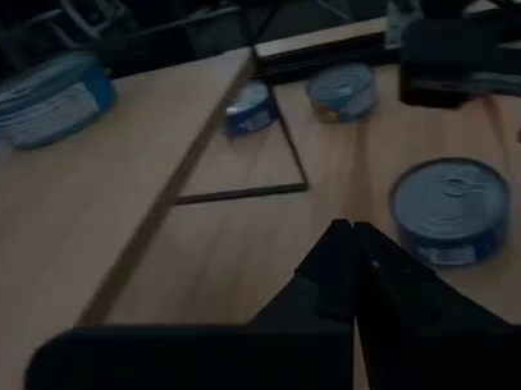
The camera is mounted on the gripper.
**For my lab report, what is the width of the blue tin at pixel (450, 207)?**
8.0 centimeters

